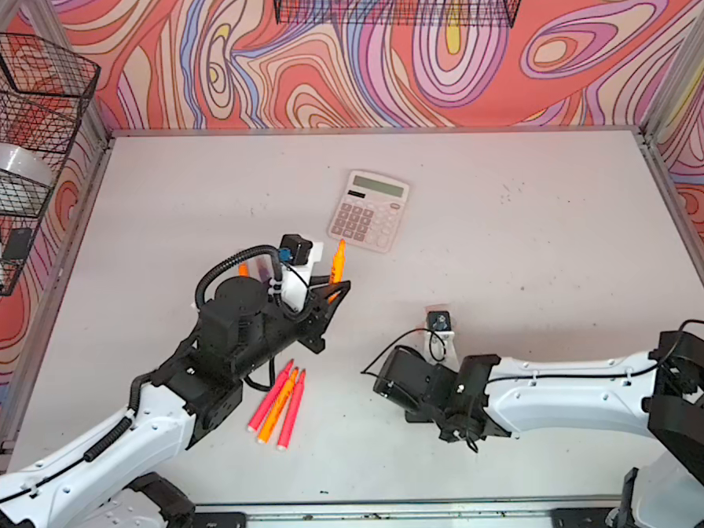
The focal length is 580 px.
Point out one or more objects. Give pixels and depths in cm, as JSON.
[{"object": "orange pen in bundle", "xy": [286, 388], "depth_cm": 86.9}, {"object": "silver tape roll", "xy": [1, 178], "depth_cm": 70.9}]
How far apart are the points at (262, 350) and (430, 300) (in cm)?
38.8
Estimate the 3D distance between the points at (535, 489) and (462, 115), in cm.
74.3
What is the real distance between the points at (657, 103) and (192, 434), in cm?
114.4
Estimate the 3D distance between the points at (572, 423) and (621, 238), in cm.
61.0
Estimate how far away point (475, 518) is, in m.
0.78
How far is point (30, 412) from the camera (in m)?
0.86
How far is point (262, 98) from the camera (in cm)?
121.2
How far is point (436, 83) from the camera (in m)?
1.21
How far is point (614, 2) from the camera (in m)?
1.07
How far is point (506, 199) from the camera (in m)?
1.13
